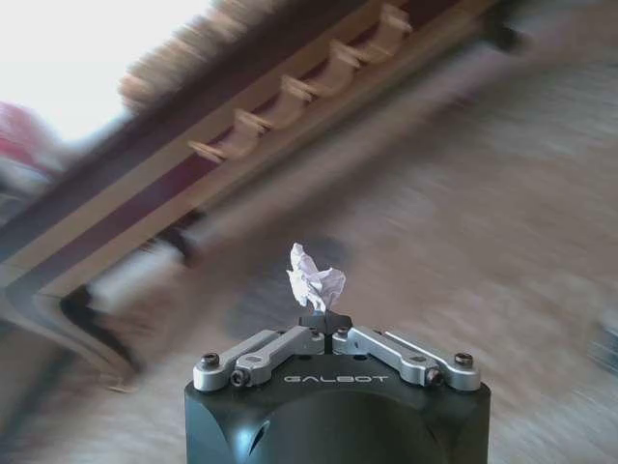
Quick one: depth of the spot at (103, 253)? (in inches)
30.5 in
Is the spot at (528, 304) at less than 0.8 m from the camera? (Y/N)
Y
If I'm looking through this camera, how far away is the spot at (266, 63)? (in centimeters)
62.7 cm
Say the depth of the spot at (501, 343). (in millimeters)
555 mm
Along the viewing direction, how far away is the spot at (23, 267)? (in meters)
0.745 m
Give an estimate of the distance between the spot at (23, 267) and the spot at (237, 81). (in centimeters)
56.2 cm
